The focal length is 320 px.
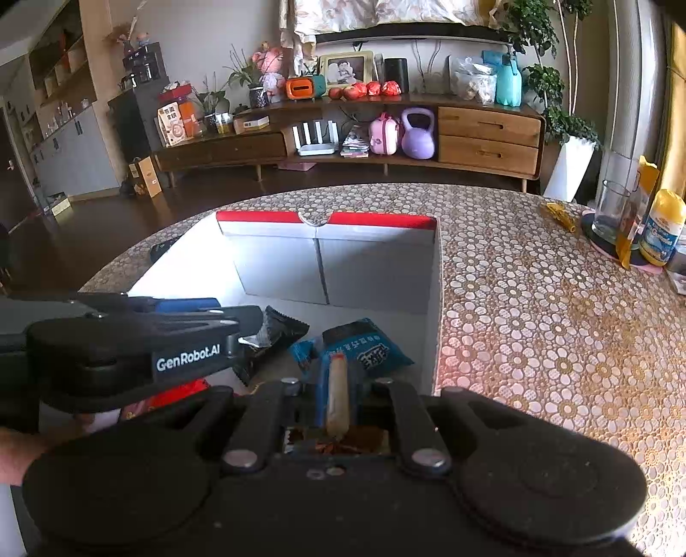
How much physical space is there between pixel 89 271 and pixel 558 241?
212.0 centimetres

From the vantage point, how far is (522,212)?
425mm

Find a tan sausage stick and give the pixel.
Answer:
(336, 393)

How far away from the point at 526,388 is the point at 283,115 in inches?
72.20

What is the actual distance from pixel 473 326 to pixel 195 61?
8.120 feet

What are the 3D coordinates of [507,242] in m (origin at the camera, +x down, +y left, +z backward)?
(-0.065, -0.223, -0.374)

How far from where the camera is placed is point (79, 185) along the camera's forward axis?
8.329 ft

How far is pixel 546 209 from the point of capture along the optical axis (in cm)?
42.8

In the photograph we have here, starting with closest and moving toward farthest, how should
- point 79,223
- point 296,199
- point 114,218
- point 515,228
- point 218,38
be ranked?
point 515,228
point 296,199
point 218,38
point 114,218
point 79,223

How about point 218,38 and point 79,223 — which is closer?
point 218,38

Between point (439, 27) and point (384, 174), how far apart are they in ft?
2.956

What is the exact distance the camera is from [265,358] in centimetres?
26.0

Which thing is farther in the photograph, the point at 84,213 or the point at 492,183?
the point at 84,213

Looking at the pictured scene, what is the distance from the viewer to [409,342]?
0.276 m

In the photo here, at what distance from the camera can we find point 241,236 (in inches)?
11.52

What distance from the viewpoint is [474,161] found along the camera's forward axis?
1.335m

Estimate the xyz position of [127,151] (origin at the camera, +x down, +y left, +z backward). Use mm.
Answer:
(-1151, 1716, -2005)

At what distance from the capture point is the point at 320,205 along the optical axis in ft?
1.633
